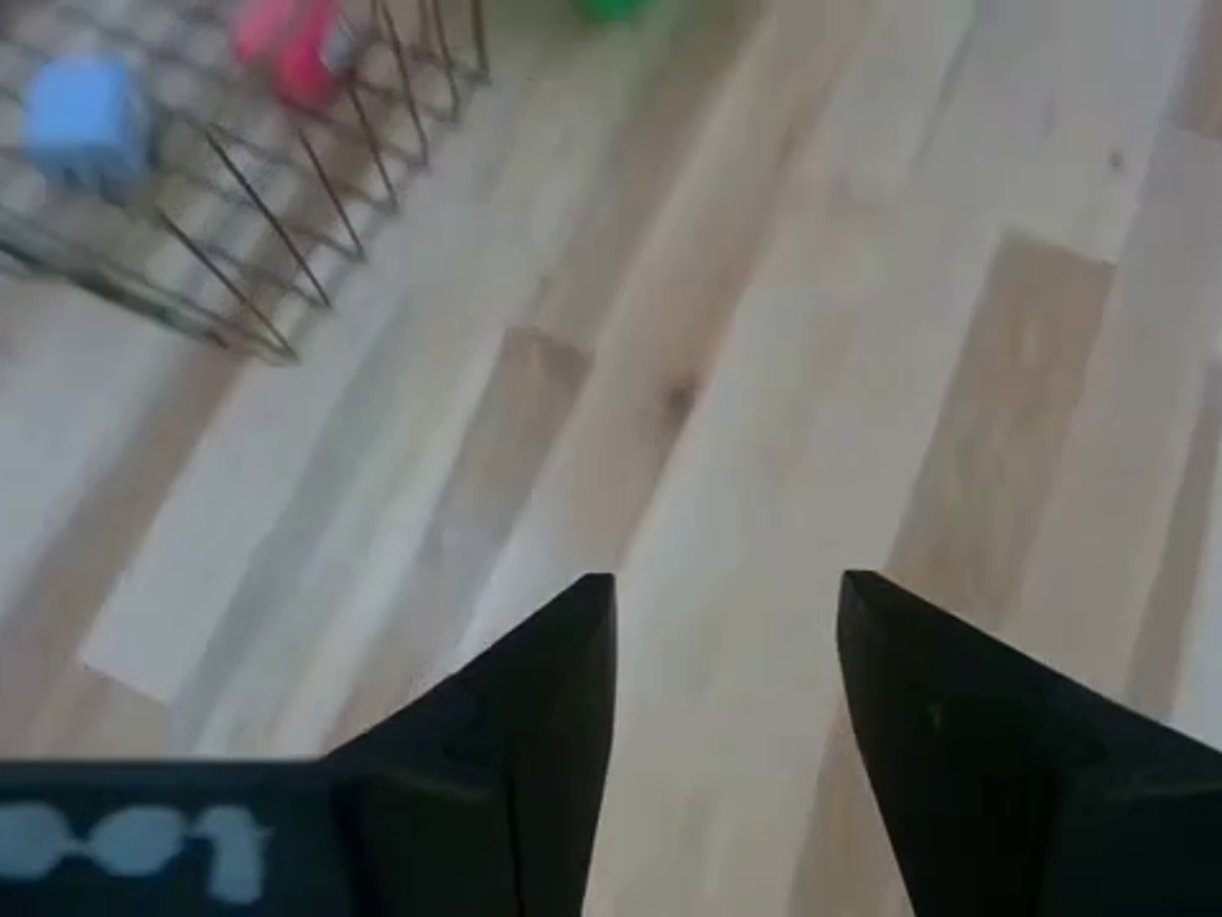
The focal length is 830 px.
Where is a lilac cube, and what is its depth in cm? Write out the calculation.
Location: (85, 126)
Opposite edges: (82, 189), (93, 60)
Apparent span = √((93 - 82)² + (189 - 60)²) = 129 px
True span ≈ 5.3 cm
Depth = focal length × true span / apparent span = 830 × 5.3 / 129 = 34.1 cm
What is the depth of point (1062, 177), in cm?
34.2
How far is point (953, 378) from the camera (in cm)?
31.9
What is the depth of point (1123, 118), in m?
0.349
